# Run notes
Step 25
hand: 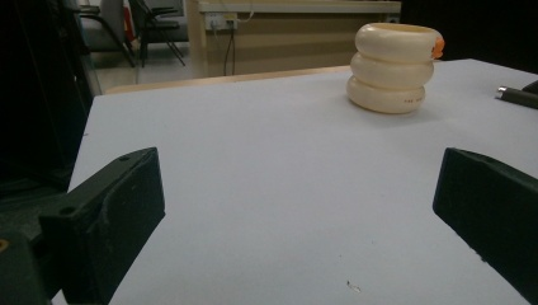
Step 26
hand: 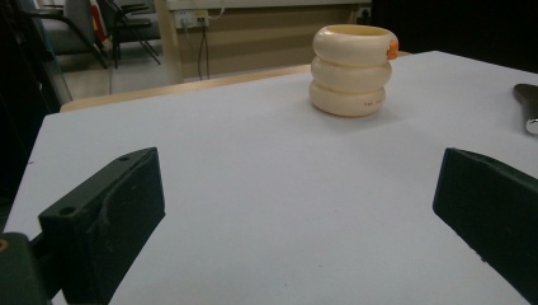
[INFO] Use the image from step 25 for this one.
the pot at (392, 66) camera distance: 32.9 cm
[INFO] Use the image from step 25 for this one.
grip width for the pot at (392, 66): 9.8 cm
